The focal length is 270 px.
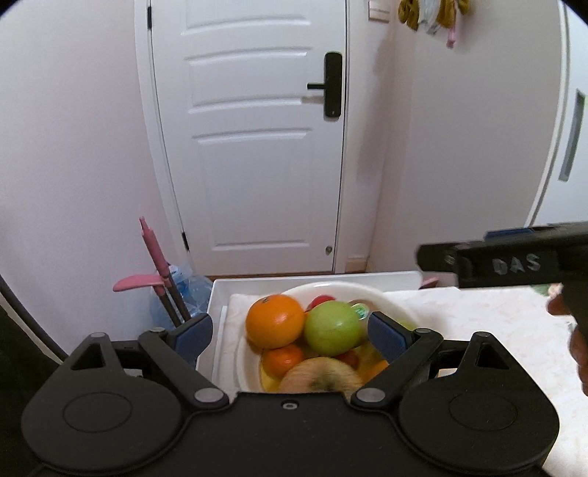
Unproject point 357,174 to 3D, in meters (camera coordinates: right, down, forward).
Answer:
(0.291, -0.356, 1.164)

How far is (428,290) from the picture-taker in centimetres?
35.5

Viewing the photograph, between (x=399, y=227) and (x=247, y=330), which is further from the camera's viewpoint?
(x=399, y=227)

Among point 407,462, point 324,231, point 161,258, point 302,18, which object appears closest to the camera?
point 407,462

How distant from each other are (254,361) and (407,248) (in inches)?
34.51

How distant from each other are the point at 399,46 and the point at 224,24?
0.667 metres

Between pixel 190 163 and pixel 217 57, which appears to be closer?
pixel 217 57

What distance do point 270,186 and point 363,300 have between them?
0.966m

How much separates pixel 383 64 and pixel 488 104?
608 millimetres

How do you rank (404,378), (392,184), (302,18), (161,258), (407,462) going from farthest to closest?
(392,184) > (302,18) > (161,258) > (404,378) > (407,462)

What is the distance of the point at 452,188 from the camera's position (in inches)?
25.57

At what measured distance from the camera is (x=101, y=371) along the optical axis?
60mm

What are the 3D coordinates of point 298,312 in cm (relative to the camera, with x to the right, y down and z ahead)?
(0.6, 5.4, 25.0)

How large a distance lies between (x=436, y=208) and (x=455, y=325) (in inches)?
21.70

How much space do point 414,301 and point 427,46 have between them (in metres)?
0.789

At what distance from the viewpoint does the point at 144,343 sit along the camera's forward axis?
0.083 meters

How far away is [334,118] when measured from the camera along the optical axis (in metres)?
1.005

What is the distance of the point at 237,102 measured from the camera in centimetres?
94.7

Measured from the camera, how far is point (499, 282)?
0.103 m

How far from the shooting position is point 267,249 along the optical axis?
4.593 feet

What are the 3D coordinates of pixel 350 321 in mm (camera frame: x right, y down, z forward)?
(53, 61, 240)

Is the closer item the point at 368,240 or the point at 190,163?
the point at 190,163

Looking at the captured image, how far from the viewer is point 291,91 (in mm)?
932
